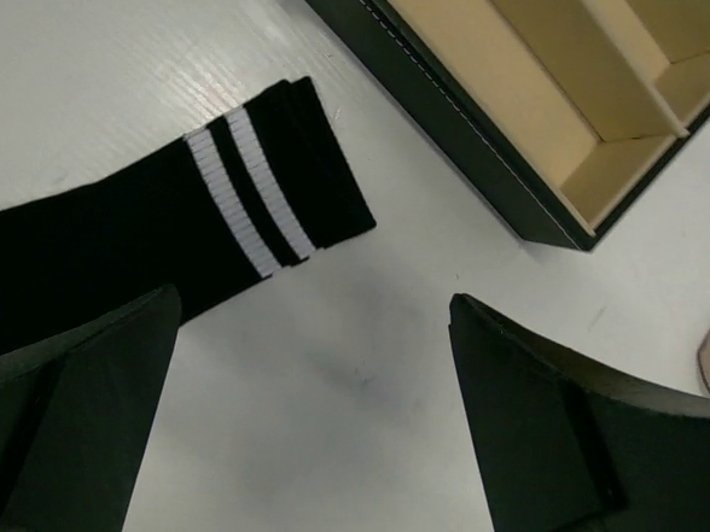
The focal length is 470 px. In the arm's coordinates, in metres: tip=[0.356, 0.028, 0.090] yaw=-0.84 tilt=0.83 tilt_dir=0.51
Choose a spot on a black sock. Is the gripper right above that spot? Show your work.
Black sock: at (227, 206)
Spot straight below the gripper: (282, 270)
Gap right in the picture ≈ -0.025 m
Gap up in the picture ≈ 0.029 m
Picture right, in the arm's axes = (cos(yaw), sin(yaw)) = (cos(-0.84), sin(-0.84)) = (0.667, -0.745)
Picture up, in the arm's axes = (-sin(yaw), cos(yaw)) = (0.745, 0.667)
Move = gap right · picture right + gap up · picture up = -0.025 · (0.667, -0.745) + 0.029 · (0.745, 0.667) = (0.005, 0.038) m
Target = tip + move = (0.356, 0.028) + (0.005, 0.038) = (0.361, 0.066) m
Distance to move = √(0.005² + 0.038²) = 0.038 m
Lined up (within 0.02 m)? 0.038 ≥ 0.02, so no
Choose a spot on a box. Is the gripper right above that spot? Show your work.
Box: at (559, 72)
Spot straight below the gripper: (282, 270)
Gap right in the picture ≈ 0.128 m
Gap up in the picture ≈ 0.095 m
Picture right, in the arm's axes = (cos(yaw), sin(yaw)) = (cos(-0.84), sin(-0.84)) = (0.667, -0.745)
Picture up, in the arm's axes = (-sin(yaw), cos(yaw)) = (0.745, 0.667)
Move = gap right · picture right + gap up · picture up = 0.128 · (0.667, -0.745) + 0.095 · (0.745, 0.667) = (0.156, -0.032) m
Target = tip + move = (0.356, 0.028) + (0.156, -0.032) = (0.512, -0.004) m
Distance to move = √(0.156² + (-0.032)²) = 0.159 m
Lined up (within 0.02 m)? 0.159 ≥ 0.02, so no
